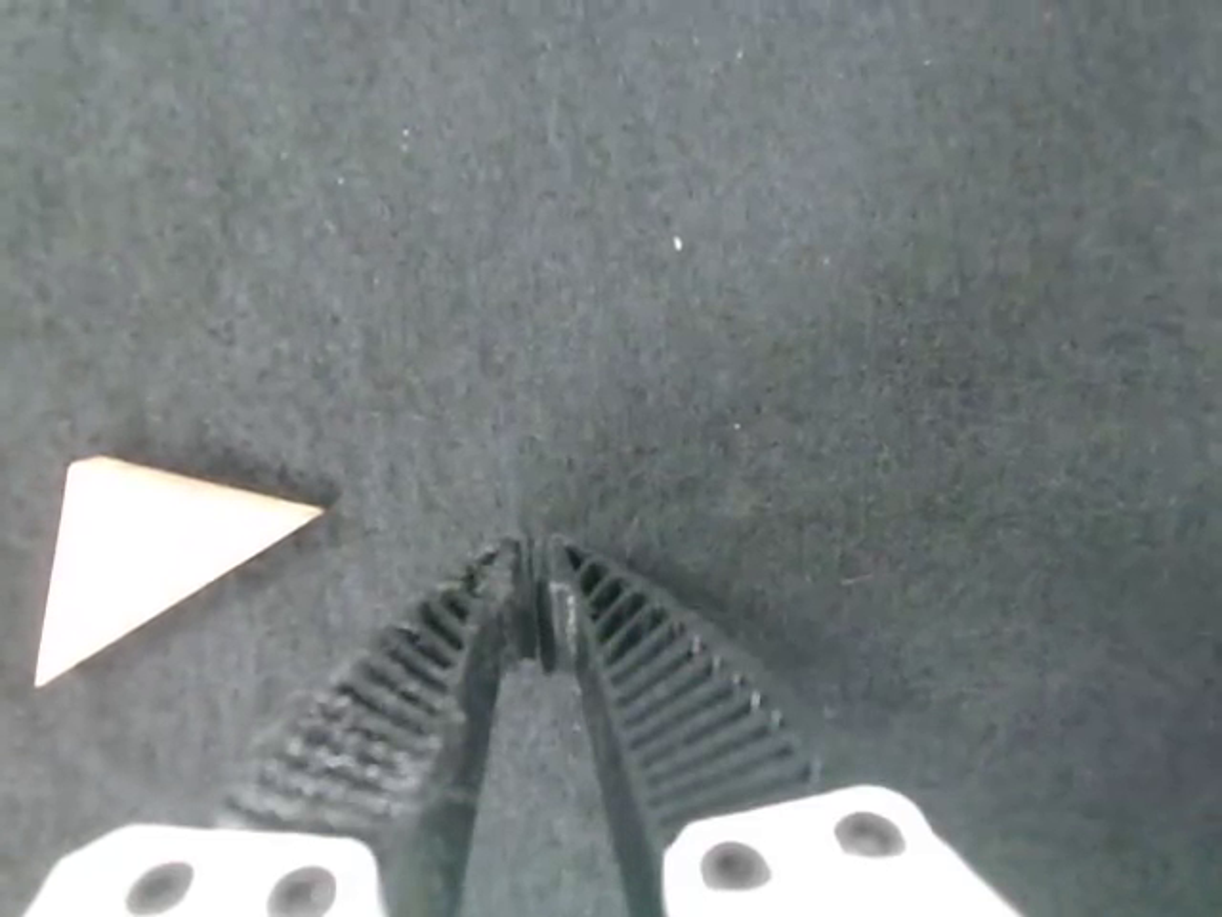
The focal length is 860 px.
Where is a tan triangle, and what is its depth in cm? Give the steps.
Position in the image: (149, 535)
Endpoints: (92, 456), (180, 600)
Apparent span = √((180 − 92)² + (600 − 456)²) = 169 px
Physical span ≈ 2.5 cm
Distance from the camera = focal length × physical span ÷ apparent span = 860 × 2.5 ÷ 169 = 12.7 cm
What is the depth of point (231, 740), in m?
0.136
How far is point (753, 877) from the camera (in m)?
0.071
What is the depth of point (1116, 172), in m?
0.126
